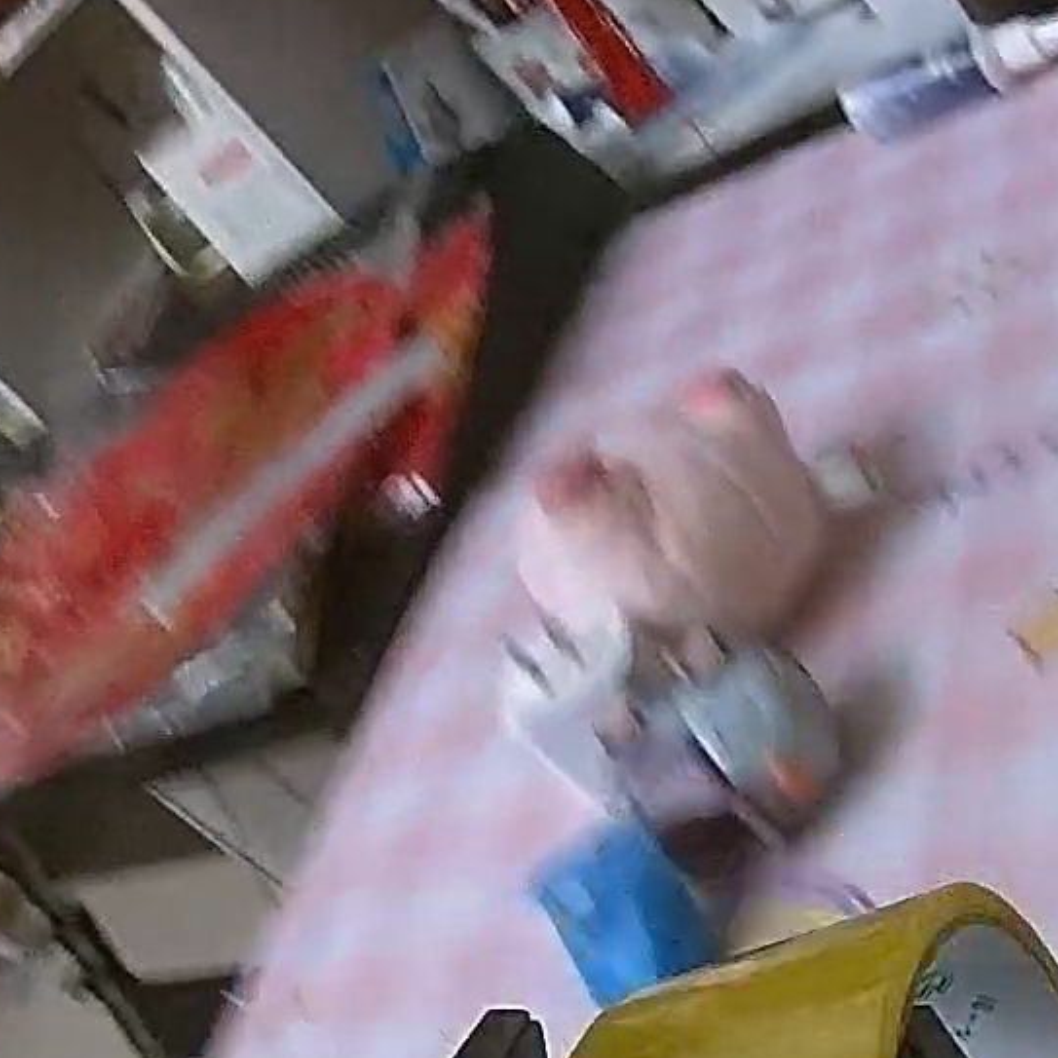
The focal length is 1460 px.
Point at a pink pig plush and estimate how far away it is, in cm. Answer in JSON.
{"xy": [690, 523], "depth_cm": 41.4}
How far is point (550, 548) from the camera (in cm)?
42.4
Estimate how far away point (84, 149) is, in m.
1.178
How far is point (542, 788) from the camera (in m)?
0.480
